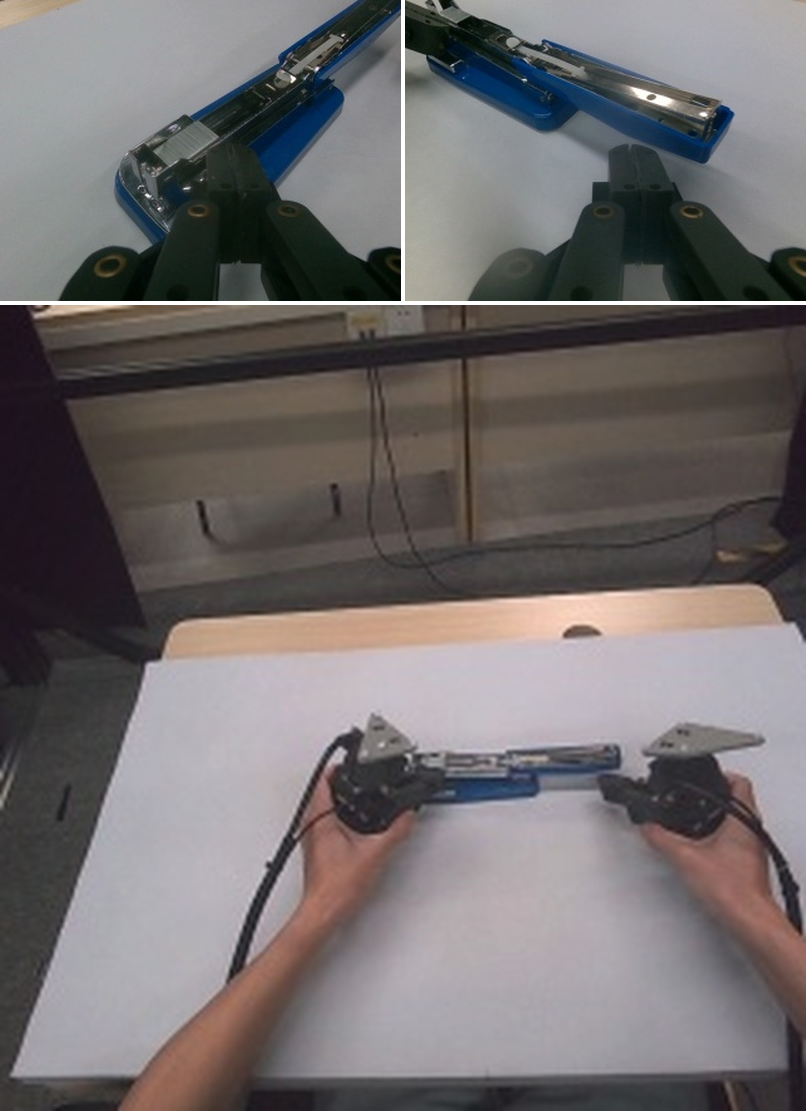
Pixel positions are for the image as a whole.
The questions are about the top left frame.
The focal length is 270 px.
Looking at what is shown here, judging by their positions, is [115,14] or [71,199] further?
[115,14]

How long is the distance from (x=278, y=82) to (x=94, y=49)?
5.48 inches

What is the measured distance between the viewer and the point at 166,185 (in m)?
0.094

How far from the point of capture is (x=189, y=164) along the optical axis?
0.092 metres

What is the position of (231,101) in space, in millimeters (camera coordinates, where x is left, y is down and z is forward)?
(-14, -22, 121)

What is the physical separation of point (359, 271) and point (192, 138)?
0.065m

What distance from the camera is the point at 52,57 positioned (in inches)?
7.55

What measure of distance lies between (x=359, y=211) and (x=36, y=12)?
1.070ft

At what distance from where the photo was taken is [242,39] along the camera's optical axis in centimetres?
20.9

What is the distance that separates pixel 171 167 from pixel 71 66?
5.28 inches

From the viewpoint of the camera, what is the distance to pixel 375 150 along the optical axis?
0.479ft

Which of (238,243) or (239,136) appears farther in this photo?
(239,136)

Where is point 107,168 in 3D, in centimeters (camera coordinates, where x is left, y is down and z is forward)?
(4.7, 0.9, 13.7)

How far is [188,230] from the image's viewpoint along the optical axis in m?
0.063

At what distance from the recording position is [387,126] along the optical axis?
157 millimetres

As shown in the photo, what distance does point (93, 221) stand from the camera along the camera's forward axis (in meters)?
0.120

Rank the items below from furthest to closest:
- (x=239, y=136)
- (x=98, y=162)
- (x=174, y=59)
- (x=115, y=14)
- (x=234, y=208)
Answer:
(x=115, y=14) → (x=174, y=59) → (x=98, y=162) → (x=239, y=136) → (x=234, y=208)
